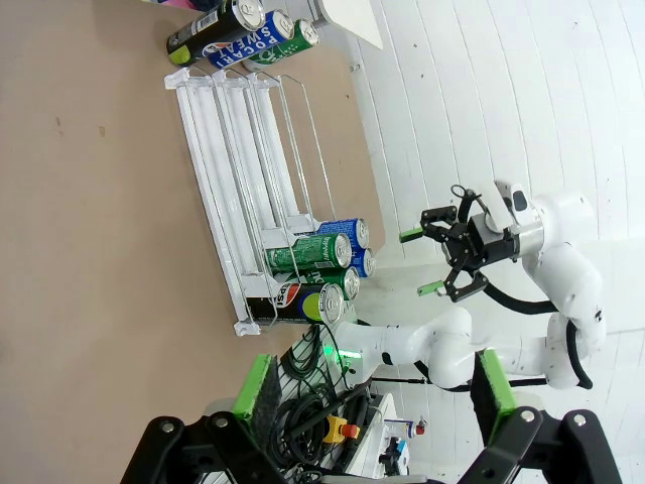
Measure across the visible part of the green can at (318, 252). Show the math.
True span ≈ 13.0 cm
Endpoints: (267, 257), (351, 249)
Span in the image = √((351 − 267)² + (257 − 249)²) = 84 px
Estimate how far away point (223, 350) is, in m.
0.491
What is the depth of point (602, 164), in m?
1.419
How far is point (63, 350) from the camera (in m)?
0.291
